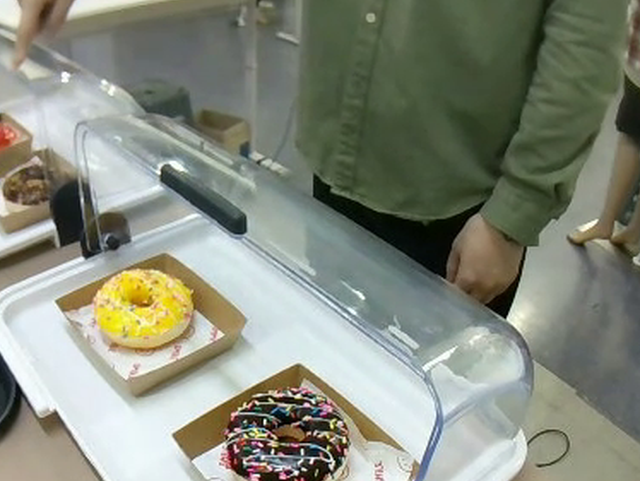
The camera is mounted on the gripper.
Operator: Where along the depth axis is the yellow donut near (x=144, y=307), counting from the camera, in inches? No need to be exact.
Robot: 23 inches.
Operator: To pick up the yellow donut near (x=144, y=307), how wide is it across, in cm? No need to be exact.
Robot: 9 centimetres.
